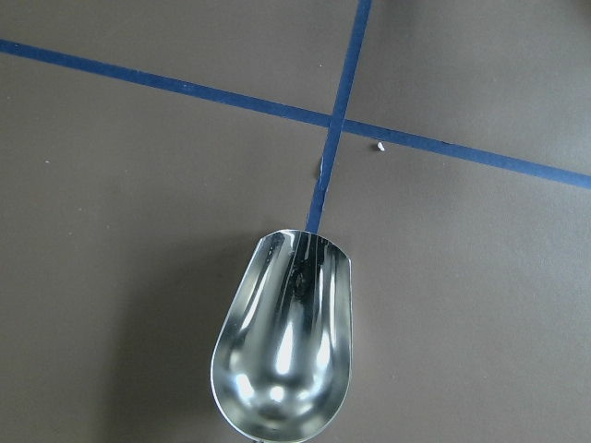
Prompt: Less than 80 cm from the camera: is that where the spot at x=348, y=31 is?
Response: yes

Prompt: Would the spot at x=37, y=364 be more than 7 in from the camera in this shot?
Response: yes

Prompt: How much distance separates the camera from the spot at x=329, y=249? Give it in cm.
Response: 33.0 cm

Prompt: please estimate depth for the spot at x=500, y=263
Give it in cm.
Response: 34.2 cm

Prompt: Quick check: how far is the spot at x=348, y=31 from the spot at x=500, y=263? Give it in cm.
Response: 22.2 cm

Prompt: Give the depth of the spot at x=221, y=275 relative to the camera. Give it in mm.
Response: 338 mm

